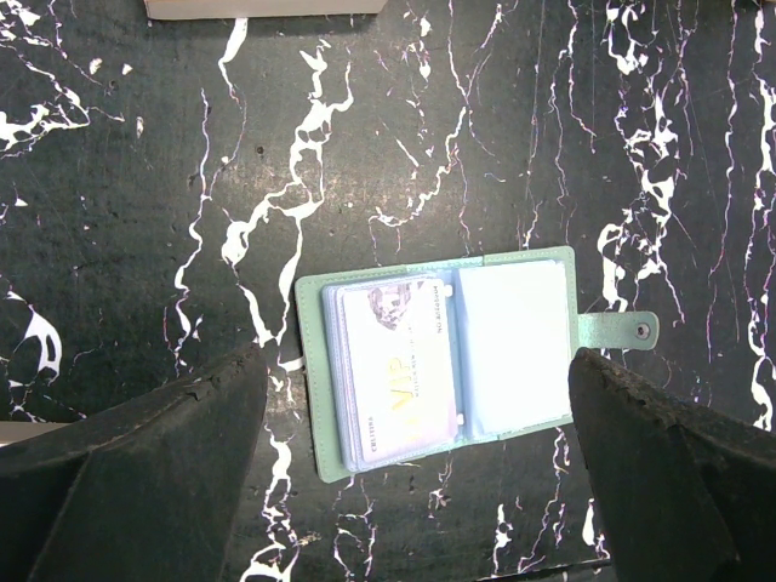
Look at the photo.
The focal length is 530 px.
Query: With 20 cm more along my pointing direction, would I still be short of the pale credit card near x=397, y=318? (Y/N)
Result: N.
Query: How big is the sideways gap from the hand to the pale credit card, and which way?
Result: Left 1.1 cm.
